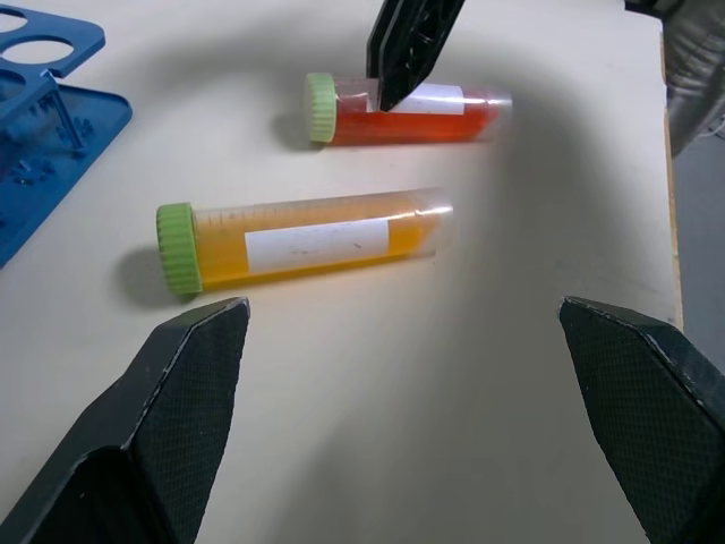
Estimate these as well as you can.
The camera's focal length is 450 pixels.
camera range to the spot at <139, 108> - 9.7 inches
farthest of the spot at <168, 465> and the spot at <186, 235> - the spot at <186, 235>
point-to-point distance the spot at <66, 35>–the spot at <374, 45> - 5.8 inches
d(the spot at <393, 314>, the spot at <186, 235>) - 3.2 inches
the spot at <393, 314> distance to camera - 6.9 inches
